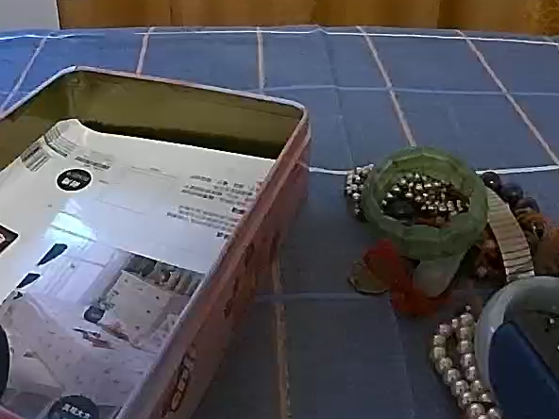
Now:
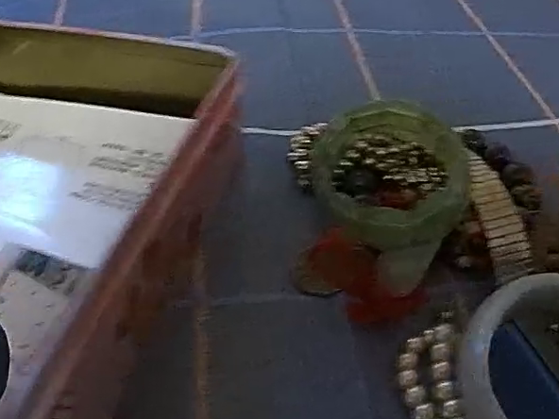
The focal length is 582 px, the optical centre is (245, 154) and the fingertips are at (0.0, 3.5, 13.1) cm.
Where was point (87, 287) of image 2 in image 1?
[198, 282]
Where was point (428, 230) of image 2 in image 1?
[454, 245]
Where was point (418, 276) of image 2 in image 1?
[447, 280]
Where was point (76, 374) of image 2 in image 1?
[194, 343]
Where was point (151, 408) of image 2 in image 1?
[241, 375]
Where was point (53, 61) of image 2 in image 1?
[146, 106]
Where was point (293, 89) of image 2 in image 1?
[342, 136]
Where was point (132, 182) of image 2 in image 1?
[218, 206]
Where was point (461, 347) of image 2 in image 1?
[477, 331]
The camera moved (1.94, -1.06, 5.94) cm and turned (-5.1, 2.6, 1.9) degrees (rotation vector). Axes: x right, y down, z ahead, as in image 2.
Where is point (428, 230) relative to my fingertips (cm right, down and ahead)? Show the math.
Same point in image 1: (454, 245)
Lens distortion: large, but it has little effect on this depth
Corrected for the turn = (454, 245) rotated by (5.1, -2.6, -1.9) degrees = (425, 185)
Disparity in y = 185 - 230 = -45 px
Pixels from centre = 185 - 154 = 31 px
Depth = (focal length × move down - pixels from centre × move ahead) / disparity = (582 × (-1.06) - 31 × 5.94) / (-45) = (-616.92 - 184.14) / (-45) = -801.06 / (-45) = 17.8 cm
Right of the camera ≈ 5.8 cm
Down from the camera ≈ 2.4 cm
From the fingertips = (right, down, depth) - fingertips = (5.8, 2.4, 17.8) - (0.0, 3.5, 13.1) = (5.8, -1.1, 4.7) cm
Between the fingers? no
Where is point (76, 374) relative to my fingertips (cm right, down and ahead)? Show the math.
Same point in image 1: (194, 343)
Lens distortion: too large to triangulate
Estimated depth ≈ 13.1 cm
Right of the camera ≈ -4.2 cm
Down from the camera ≈ 5.4 cm
From the fingertips = (right, down, depth) - fingertips = (-4.2, 5.4, 13.1) - (0.0, 3.5, 13.1) = (-4.2, 1.9, 0.0) cm
Between the fingers? no
